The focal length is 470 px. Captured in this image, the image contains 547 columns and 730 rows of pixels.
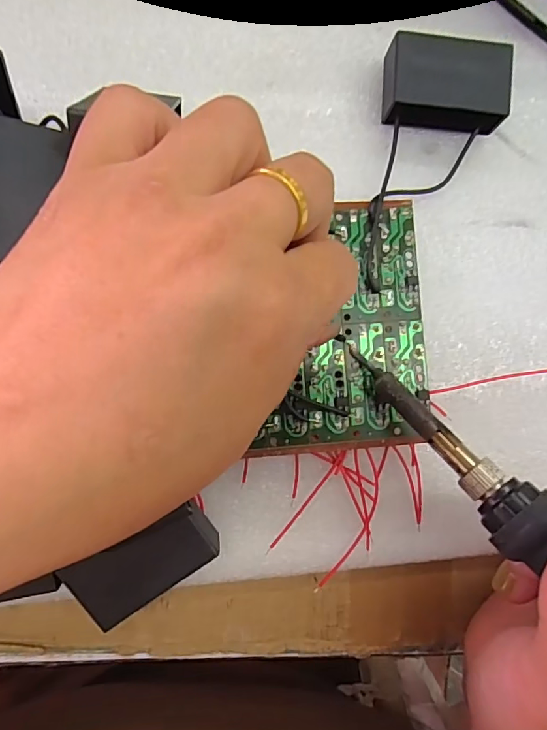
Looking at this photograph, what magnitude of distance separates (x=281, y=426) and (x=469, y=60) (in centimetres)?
16.2

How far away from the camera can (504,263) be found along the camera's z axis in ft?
0.668

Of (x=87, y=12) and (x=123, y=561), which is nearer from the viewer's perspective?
(x=123, y=561)

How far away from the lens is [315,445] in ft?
0.586

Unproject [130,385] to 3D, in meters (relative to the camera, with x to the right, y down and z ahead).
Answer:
(-0.028, 0.004, 0.092)

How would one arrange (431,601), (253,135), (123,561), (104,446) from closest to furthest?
(104,446), (253,135), (123,561), (431,601)

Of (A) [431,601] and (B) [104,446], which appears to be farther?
(A) [431,601]

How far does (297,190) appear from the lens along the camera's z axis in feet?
0.378

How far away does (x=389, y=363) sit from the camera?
183mm

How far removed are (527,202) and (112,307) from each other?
191 mm

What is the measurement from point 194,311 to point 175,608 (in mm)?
146

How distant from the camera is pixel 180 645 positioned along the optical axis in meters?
0.189

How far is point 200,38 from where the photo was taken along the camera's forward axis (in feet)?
0.633

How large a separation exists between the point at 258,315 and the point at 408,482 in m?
0.124

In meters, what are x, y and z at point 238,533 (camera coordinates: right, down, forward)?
(-0.014, 0.066, 0.186)

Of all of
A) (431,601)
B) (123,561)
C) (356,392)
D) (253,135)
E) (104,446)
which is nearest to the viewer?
(104,446)

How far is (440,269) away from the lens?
0.200 metres

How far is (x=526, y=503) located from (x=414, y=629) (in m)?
0.098

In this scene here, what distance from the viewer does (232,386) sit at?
0.100 meters

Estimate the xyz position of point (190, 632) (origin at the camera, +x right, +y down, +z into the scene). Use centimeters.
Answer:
(-3.3, 10.7, 19.0)

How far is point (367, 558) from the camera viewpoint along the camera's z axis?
19.0 cm

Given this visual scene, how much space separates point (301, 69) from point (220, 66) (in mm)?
34

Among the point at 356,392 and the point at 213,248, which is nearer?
the point at 213,248
